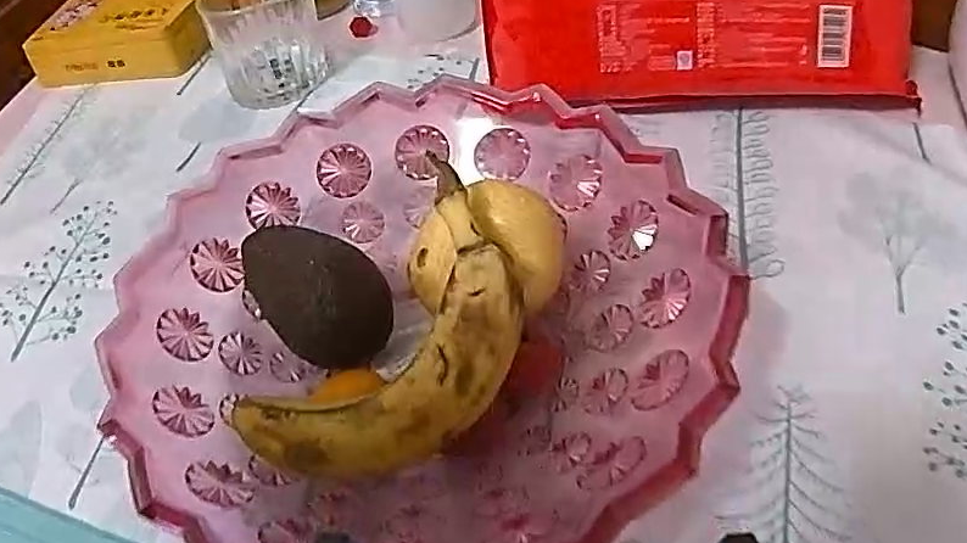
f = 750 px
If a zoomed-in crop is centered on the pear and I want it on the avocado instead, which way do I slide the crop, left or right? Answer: left
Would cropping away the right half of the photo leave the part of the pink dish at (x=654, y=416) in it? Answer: no
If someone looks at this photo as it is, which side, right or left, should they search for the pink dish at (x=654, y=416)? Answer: right
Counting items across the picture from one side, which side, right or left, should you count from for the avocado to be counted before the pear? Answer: left
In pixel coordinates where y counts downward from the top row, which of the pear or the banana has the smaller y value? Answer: the pear
